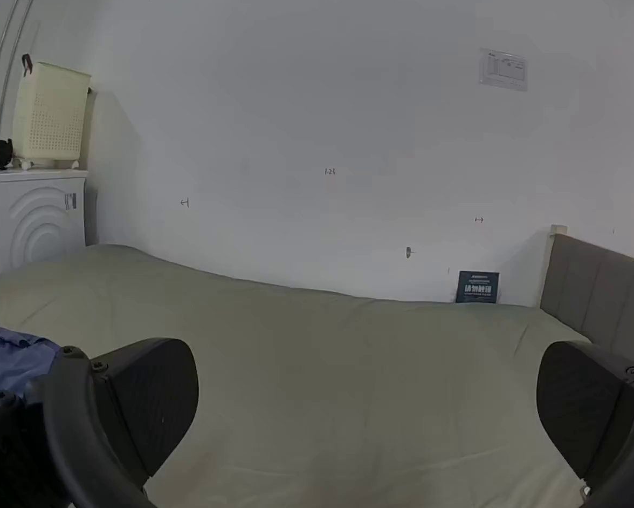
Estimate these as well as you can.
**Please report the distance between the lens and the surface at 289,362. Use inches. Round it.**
The surface at 289,362 sits about 29 inches away.

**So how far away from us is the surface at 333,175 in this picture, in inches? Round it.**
It's about 45 inches away.

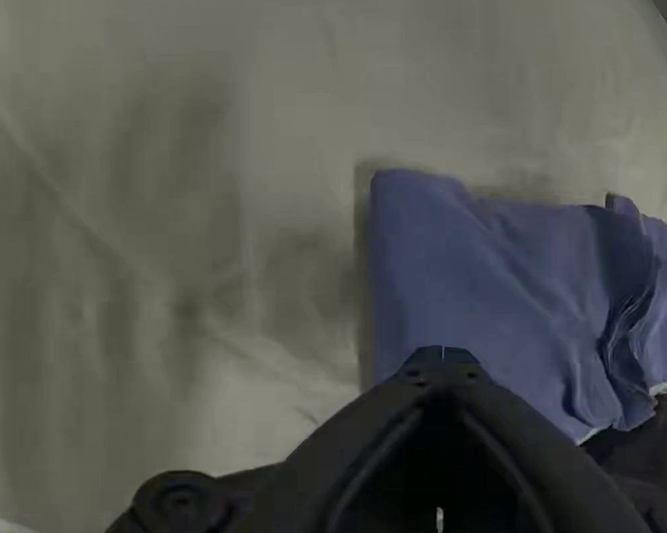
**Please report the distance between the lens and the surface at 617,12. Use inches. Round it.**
The surface at 617,12 sits about 17 inches away.

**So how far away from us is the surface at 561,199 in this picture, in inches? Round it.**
It's about 10 inches away.

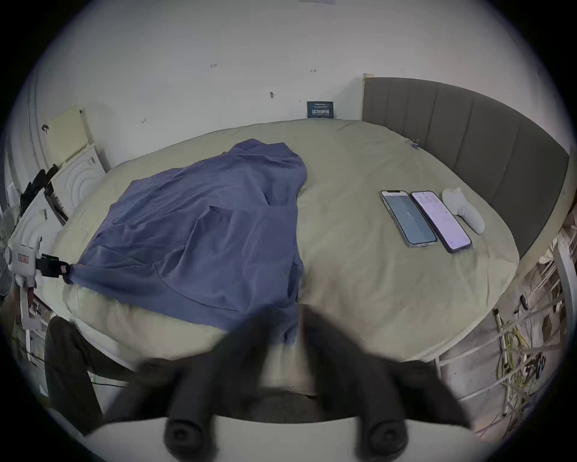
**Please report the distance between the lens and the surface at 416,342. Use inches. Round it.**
The surface at 416,342 sits about 5 inches away.

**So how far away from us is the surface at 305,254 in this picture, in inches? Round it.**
It's about 9 inches away.

